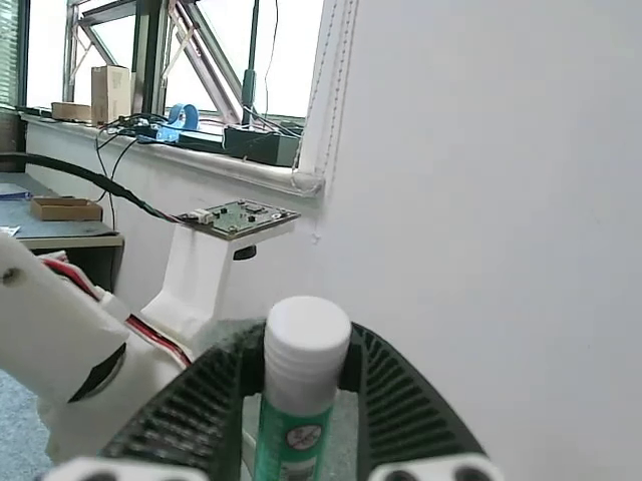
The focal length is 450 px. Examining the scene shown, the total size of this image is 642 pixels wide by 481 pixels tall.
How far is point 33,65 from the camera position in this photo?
232.4cm

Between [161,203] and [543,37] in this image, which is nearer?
[543,37]

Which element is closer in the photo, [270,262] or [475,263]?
[475,263]

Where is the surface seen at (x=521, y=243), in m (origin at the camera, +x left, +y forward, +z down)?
(-0.209, 0.499, 0.002)

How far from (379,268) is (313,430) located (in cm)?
52.3

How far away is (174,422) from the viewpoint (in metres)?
0.085

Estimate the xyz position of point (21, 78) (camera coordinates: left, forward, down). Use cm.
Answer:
(161.1, 235.3, -84.9)

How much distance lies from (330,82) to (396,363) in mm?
659

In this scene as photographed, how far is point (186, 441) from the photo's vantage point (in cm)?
8.2

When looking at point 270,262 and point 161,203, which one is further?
point 161,203

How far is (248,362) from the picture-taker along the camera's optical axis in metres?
0.112

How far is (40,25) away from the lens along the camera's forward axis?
227.2 centimetres

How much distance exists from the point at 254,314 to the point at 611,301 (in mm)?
594

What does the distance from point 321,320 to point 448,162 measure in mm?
484

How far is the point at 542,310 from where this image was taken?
19.07 inches

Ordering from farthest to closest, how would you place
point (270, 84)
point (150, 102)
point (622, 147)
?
point (150, 102)
point (270, 84)
point (622, 147)

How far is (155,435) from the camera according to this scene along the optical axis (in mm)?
81

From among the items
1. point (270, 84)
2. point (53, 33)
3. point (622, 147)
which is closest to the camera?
point (622, 147)

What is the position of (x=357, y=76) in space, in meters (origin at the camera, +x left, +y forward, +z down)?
(-0.040, 0.667, -0.242)

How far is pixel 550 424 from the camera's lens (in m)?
0.480

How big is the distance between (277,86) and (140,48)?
0.806 metres

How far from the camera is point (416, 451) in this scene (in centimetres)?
8.2

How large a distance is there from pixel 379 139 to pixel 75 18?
7.029 feet
